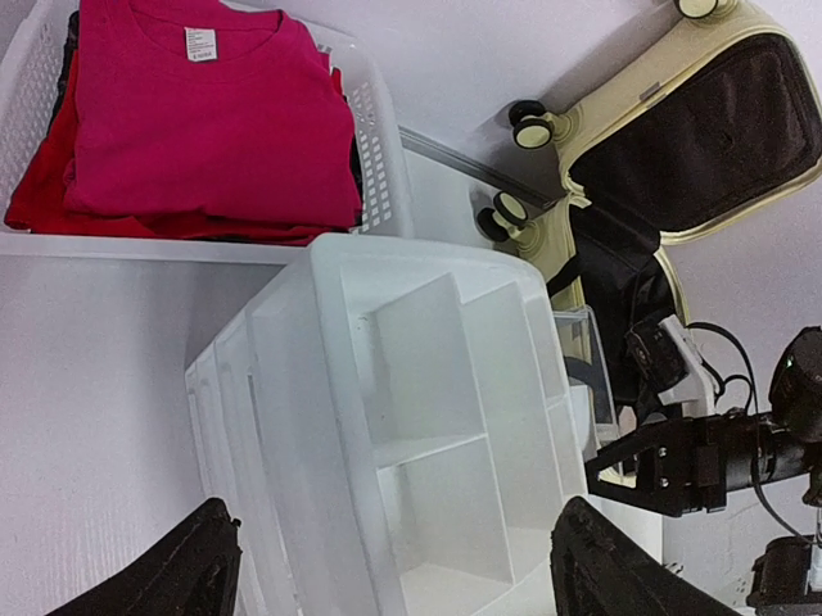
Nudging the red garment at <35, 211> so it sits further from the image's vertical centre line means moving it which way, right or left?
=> left
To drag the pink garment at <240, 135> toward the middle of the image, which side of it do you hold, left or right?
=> right
